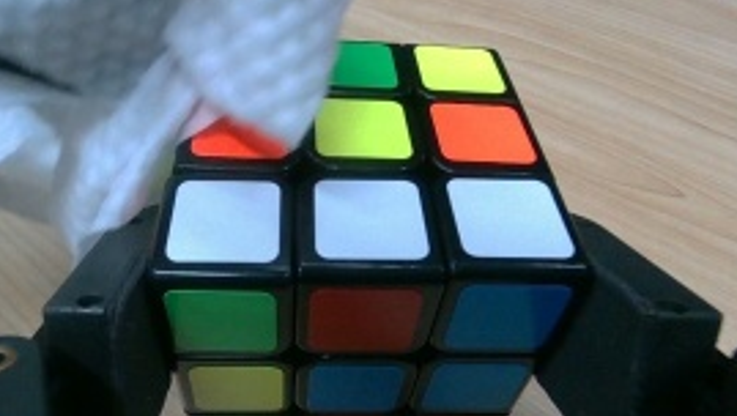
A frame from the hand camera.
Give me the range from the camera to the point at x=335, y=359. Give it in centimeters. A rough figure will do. Roughly 8 centimetres
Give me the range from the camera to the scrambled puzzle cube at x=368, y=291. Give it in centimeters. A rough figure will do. Roughly 8 centimetres
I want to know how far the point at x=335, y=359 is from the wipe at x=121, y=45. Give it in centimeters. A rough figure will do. Roughly 5 centimetres
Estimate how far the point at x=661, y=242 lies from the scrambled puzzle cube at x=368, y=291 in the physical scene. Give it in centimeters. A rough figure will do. Roughly 20 centimetres
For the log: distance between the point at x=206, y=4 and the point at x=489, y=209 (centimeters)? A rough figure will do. Roughly 4 centimetres
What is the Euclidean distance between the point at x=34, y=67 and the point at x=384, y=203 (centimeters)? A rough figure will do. Roughly 5 centimetres
